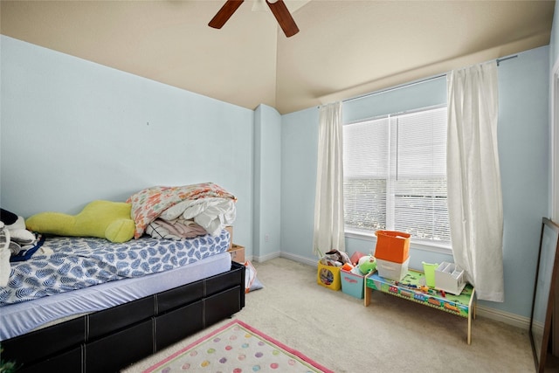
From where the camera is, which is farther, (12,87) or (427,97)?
(427,97)

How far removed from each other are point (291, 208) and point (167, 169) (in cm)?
188

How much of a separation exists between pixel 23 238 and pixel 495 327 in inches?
142

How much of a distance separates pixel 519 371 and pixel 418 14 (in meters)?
2.70

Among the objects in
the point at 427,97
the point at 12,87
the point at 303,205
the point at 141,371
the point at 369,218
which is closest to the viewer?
the point at 141,371

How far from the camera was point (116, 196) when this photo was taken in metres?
2.48

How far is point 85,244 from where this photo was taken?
5.76 feet

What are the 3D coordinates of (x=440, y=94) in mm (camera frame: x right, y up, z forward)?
(1639, 933, 2457)

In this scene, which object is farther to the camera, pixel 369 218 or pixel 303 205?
pixel 303 205

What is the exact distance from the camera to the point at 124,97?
98.3 inches

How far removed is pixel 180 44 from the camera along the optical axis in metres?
2.44

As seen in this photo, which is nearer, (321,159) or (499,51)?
(499,51)

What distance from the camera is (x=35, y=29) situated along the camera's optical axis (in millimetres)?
1927

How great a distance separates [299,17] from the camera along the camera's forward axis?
2.46 m

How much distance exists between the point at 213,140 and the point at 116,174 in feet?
3.98

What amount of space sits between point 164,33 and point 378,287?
3.15m

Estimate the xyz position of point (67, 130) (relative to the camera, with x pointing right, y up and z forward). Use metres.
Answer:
(-1.91, 0.50, 2.17)

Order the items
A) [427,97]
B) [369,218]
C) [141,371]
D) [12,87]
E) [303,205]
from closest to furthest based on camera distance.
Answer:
[141,371] < [12,87] < [427,97] < [369,218] < [303,205]

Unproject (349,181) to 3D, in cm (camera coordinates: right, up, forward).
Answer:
(93, 7, 321)

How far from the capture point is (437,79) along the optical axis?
247 centimetres

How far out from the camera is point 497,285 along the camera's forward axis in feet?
6.64

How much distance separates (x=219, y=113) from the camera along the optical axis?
329 centimetres

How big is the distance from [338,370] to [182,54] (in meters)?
3.10
